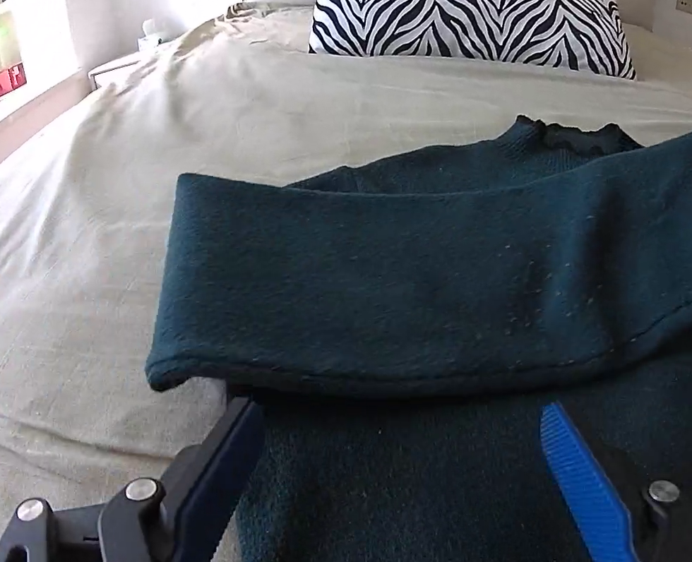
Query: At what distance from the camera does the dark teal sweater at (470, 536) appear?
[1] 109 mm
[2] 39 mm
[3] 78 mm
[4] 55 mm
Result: [1]
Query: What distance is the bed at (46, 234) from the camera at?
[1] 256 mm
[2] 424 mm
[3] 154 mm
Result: [1]
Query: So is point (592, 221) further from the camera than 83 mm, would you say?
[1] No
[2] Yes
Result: [2]
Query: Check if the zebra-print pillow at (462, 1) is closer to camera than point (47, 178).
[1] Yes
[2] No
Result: [2]
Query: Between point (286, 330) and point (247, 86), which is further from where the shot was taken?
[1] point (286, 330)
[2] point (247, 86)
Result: [2]
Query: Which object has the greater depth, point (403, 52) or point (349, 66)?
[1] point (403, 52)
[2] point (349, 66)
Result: [1]
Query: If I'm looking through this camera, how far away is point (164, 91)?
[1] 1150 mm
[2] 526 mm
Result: [2]
